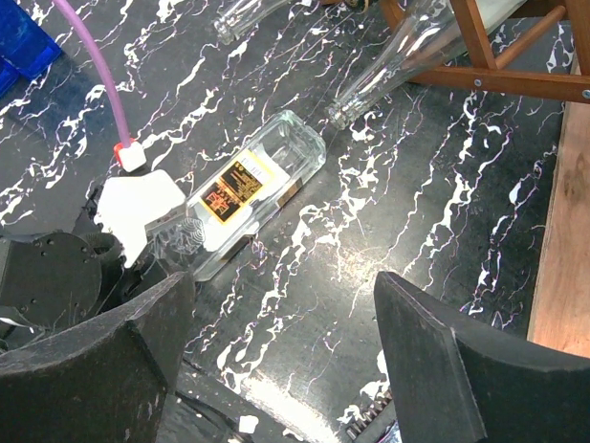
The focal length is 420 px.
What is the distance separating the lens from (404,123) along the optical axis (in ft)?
1.593

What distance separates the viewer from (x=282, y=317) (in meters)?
0.446

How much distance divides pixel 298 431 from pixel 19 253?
1.042 ft

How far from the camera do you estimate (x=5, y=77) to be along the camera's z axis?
1.727ft

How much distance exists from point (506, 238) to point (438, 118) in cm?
15.6

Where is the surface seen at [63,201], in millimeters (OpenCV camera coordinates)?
(-282, -24, 500)

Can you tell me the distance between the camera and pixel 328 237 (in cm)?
46.2

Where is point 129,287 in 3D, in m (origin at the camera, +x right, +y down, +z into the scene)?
(-0.135, 0.054, 0.336)

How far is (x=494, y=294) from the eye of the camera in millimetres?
432

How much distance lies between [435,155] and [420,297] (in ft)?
1.295

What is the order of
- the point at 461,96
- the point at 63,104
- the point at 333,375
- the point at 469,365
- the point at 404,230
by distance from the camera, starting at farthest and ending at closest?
the point at 63,104 > the point at 461,96 > the point at 404,230 > the point at 333,375 > the point at 469,365

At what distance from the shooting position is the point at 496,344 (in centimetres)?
8.0

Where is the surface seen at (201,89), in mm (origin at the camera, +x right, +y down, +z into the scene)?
(-117, -165, 519)

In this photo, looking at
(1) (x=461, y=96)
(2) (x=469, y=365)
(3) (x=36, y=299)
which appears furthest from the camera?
(1) (x=461, y=96)

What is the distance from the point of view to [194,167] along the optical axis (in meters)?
0.495

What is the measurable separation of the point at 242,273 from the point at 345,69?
27.6 centimetres

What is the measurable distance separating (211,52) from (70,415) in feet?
1.747

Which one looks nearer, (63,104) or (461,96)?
(461,96)

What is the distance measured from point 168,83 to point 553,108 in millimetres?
461

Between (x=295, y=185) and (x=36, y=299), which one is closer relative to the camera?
(x=36, y=299)

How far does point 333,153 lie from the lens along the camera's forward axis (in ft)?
1.590

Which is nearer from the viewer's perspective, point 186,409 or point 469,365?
point 469,365

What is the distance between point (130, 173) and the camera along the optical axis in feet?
1.176
